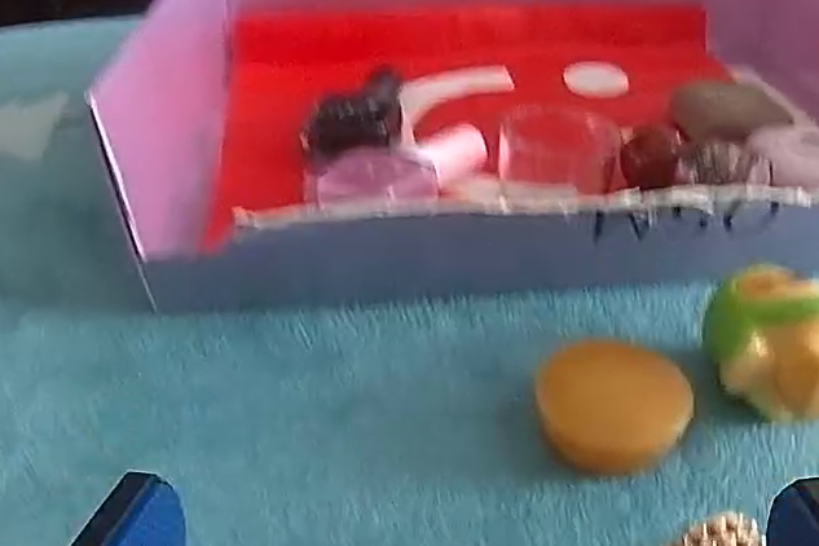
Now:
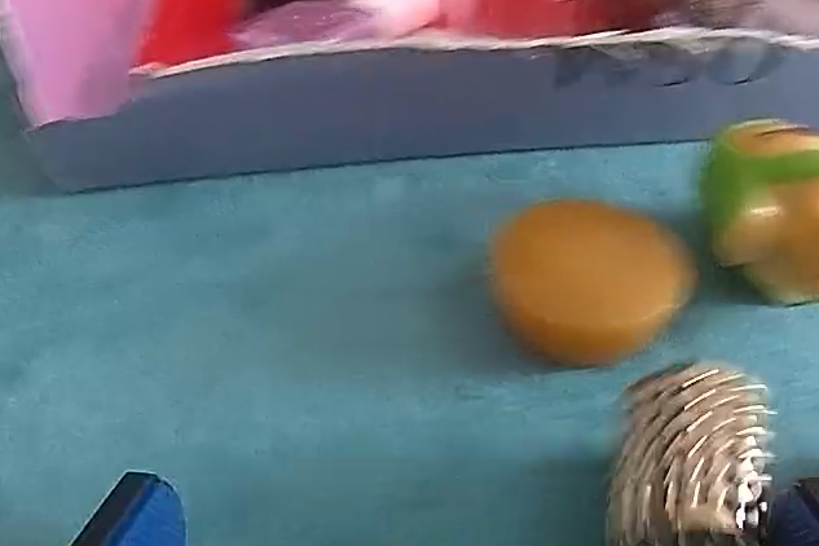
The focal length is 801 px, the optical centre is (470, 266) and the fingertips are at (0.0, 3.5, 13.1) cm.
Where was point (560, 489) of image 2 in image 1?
out of view
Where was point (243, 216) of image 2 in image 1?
[322, 343]
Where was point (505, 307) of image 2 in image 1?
[545, 429]
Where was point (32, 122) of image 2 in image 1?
[142, 258]
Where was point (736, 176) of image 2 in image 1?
[739, 319]
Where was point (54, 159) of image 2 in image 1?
[152, 285]
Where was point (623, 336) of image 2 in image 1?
[643, 452]
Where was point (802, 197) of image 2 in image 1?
[795, 336]
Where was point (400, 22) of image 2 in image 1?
[449, 172]
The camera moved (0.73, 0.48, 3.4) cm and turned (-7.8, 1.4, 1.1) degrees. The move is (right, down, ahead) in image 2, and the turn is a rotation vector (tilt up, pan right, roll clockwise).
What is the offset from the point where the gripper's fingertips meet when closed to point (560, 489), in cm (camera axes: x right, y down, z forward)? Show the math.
Match in image 1: out of view, so can't triangulate
Estimated depth ≈ 13.3 cm
Right of the camera = (x - centre x) * depth / focal length = (560 - 470) * 13.3 / 801 = 1.5 cm
Down from the camera = (y - centre y) * depth / focal length = (489 - 266) * 13.3 / 801 = 3.7 cm
From the fingertips = (right, down, depth) - fingertips = (1.5, 3.7, 13.3) - (0.0, 3.5, 13.1) = (1.5, 0.2, 0.2) cm
Is that point where the fingertips would close? yes
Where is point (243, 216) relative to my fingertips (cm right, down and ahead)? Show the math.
Match in image 1: (322, 343)
Lens distortion: small
Without the rotation = (322, 343) rotated by (7.8, -1.4, -1.1) degrees = (303, 237)
Disparity in x = 303 - 243 = 60 px
Pixels from centre = 303 - 470 = -167 px
Depth = (focal length * move right - pixels from centre * move ahead) / disparity = (801 * 0.73 - (-167) * 3.4) / 60 = (584.73 - (-567.8)) / 60 = 1152.53 / 60 = 19.2 cm
Right of the camera ≈ -5.6 cm
Down from the camera ≈ -1.2 cm
From the fingertips = (right, down, depth) - fingertips = (-5.6, -1.2, 19.2) - (0.0, 3.5, 13.1) = (-5.6, -4.7, 6.1) cm
Is that point where the fingertips would close? no
